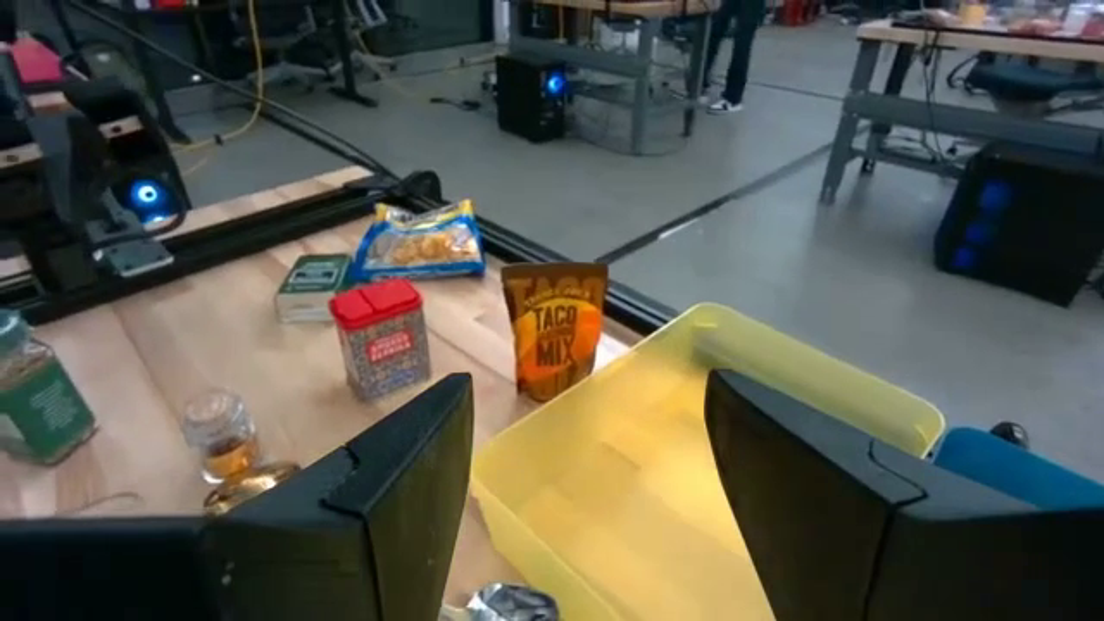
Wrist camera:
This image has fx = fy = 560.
the depth move for the yellow bin near column 611, row 523 to reach the small green box near column 313, row 283, relative to the camera, is farther
As the camera sees it, getting the small green box near column 313, row 283 to the taco mix packet near column 554, row 290 takes a move of 0.237 m right, 0.011 m down and 0.142 m back.
Compared with the small green box near column 313, row 283, the yellow bin near column 611, row 523 sits to the right in the photo.
Along the image's vertical axis, the yellow bin near column 611, row 523 is displaced from the taco mix packet near column 554, row 290 in this direction: down.
